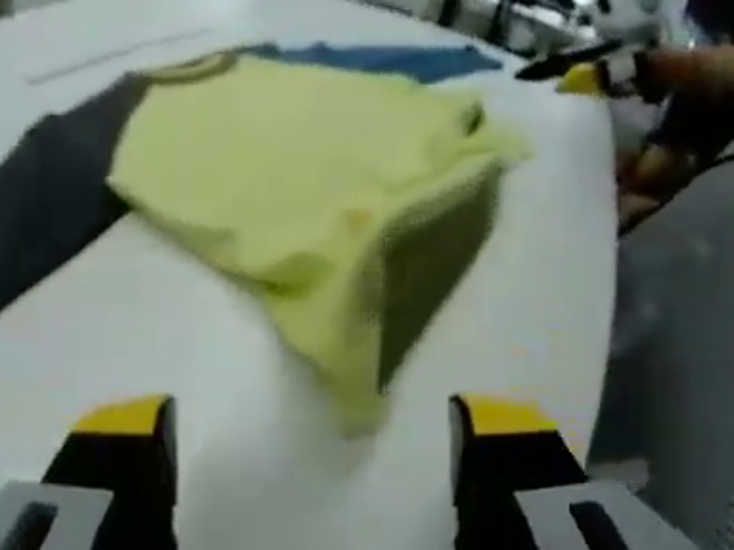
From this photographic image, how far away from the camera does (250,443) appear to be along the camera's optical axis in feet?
0.465

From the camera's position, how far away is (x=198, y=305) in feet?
0.582

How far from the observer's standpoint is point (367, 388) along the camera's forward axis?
142 mm

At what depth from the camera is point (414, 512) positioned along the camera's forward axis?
0.137m

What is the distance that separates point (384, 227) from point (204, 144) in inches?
7.02

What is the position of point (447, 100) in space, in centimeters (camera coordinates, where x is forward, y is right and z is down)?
(38.8, 8.7, -17.6)

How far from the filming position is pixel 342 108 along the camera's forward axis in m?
0.337

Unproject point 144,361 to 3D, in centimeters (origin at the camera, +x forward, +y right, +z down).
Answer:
(15.1, -9.2, 3.9)

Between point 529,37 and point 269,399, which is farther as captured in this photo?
point 529,37

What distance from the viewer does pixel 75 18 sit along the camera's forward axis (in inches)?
19.16

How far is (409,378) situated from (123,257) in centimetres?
15.4

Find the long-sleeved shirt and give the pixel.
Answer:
[301,171]

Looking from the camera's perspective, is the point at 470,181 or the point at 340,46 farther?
the point at 340,46

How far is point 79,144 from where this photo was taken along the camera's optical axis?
23.2cm

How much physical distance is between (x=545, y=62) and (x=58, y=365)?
49.9cm

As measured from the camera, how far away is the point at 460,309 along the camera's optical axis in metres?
0.212

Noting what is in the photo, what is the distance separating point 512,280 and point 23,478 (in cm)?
26.5
